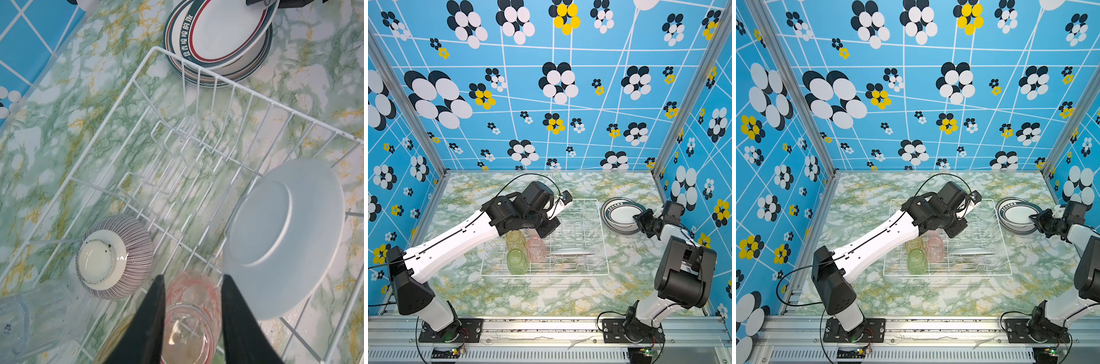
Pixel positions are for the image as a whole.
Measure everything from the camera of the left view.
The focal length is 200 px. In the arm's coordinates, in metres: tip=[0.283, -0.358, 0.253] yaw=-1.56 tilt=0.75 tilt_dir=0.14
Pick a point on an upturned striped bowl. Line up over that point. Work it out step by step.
Upturned striped bowl: at (120, 249)
Going straight down, the gripper lands at: (208, 247)
Offset right in the image: about -0.113 m
Offset up in the image: about 0.003 m
Image right, in the arm's axes = (cos(yaw), sin(yaw)) = (cos(-1.56), sin(-1.56)) = (0.011, -1.000)
Image up, in the arm's axes = (-sin(yaw), cos(yaw)) = (1.000, 0.011)
Move = offset right * image right + offset up * image up = -0.113 * (0.011, -1.000) + 0.003 * (1.000, 0.011) = (0.002, 0.113) m
Target = tip + move = (0.283, -0.358) + (0.002, 0.113) = (0.285, -0.245) m
Distance to move = sqrt(0.002^2 + 0.113^2) = 0.113 m
Lined up to begin with (within 0.02 m)? 0.113 >= 0.02, so no
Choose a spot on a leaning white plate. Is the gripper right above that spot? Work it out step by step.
Leaning white plate: at (285, 236)
Going straight down, the gripper lands at: (208, 247)
Offset right in the image: about 0.075 m
Offset up in the image: about 0.018 m
Image right, in the arm's axes = (cos(yaw), sin(yaw)) = (cos(-1.56), sin(-1.56)) = (0.011, -1.000)
Image up, in the arm's axes = (-sin(yaw), cos(yaw)) = (1.000, 0.011)
Move = offset right * image right + offset up * image up = 0.075 * (0.011, -1.000) + 0.018 * (1.000, 0.011) = (0.019, -0.075) m
Target = tip + move = (0.283, -0.358) + (0.019, -0.075) = (0.302, -0.433) m
Distance to move = sqrt(0.019^2 + (-0.075)^2) = 0.077 m
Lined up (within 0.02 m)? 0.077 >= 0.02, so no
